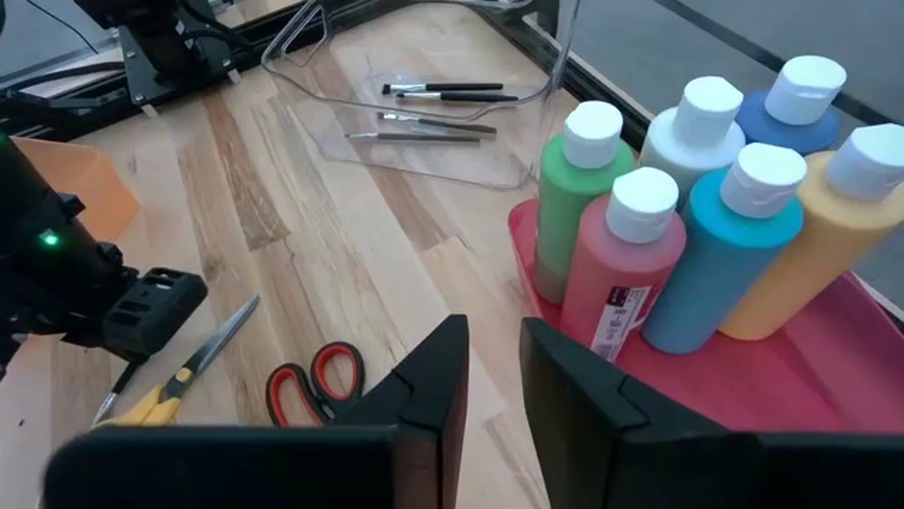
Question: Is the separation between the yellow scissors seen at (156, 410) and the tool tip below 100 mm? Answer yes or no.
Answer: no

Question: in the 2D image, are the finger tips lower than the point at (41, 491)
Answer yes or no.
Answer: no

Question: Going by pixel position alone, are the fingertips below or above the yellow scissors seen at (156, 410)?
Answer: above

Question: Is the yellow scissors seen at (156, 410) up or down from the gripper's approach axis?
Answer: down

